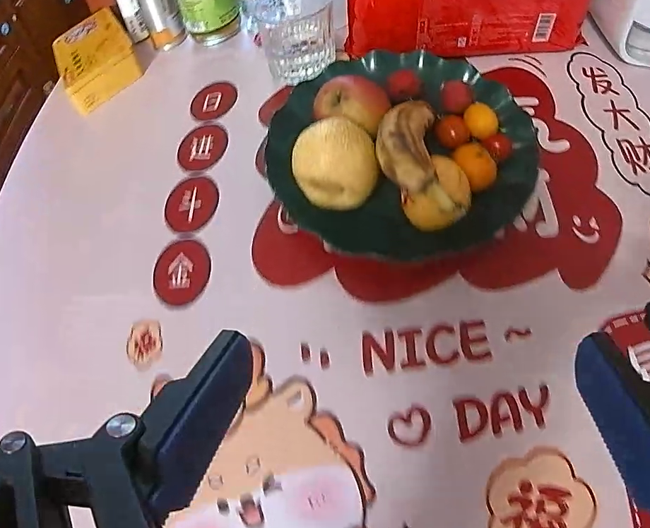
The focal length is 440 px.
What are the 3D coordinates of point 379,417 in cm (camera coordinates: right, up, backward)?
(3.4, -10.5, -28.3)

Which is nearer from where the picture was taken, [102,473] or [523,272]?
[102,473]

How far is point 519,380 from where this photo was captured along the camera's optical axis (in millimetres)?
278

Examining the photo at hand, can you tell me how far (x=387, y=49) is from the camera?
409mm

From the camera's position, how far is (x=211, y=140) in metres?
0.41

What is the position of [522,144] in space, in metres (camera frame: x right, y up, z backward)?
(0.170, 0.104, -0.340)

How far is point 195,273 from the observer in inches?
13.78

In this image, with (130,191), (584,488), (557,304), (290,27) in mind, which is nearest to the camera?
(584,488)

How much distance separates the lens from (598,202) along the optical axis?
1.078 ft

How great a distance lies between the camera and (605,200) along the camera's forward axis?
1.074ft

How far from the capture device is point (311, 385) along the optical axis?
0.982 feet

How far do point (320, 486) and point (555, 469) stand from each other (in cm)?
16.1

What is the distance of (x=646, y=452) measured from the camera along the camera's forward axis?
0.203ft

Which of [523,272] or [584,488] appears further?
[523,272]

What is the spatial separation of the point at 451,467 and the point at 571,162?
0.950 feet

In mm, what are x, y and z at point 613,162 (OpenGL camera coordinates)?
(276, 95, -343)

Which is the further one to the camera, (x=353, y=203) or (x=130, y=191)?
(x=130, y=191)

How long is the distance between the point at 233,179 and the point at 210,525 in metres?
0.29

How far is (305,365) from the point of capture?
1.005 feet

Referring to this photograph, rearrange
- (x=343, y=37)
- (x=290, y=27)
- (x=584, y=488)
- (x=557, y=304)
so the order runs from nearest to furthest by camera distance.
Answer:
(x=584, y=488) < (x=557, y=304) < (x=290, y=27) < (x=343, y=37)

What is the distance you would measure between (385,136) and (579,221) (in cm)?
18.6

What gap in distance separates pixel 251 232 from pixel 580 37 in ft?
1.51
